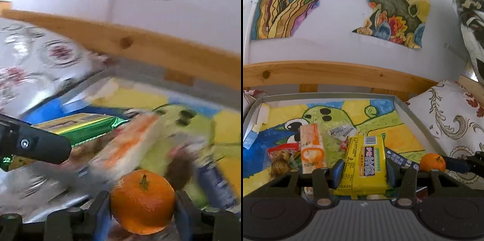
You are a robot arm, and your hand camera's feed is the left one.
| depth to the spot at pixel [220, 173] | 31 centimeters |
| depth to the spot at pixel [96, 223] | 10 centimeters |
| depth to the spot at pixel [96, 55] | 53 centimeters |
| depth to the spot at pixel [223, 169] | 34 centimeters |
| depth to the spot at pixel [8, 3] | 67 centimeters |
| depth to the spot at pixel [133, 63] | 51 centimeters |
